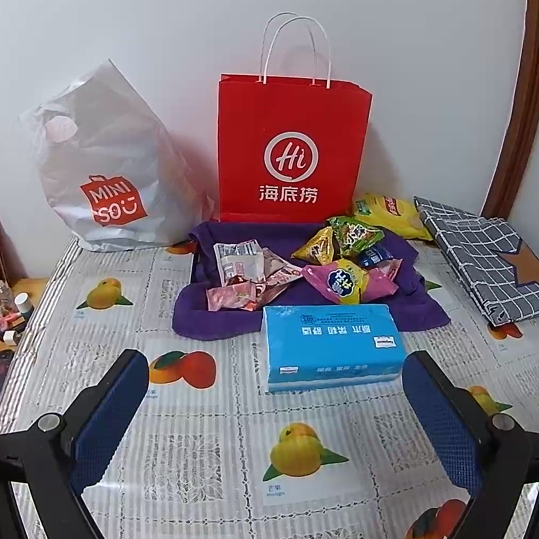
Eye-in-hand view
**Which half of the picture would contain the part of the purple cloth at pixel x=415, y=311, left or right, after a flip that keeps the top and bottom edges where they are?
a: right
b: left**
b

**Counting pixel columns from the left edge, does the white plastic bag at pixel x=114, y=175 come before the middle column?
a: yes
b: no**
a

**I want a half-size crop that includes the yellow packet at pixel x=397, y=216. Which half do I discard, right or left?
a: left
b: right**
a

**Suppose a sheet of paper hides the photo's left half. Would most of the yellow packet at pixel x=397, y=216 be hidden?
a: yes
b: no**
b

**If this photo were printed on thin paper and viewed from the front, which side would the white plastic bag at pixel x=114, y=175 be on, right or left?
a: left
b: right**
a

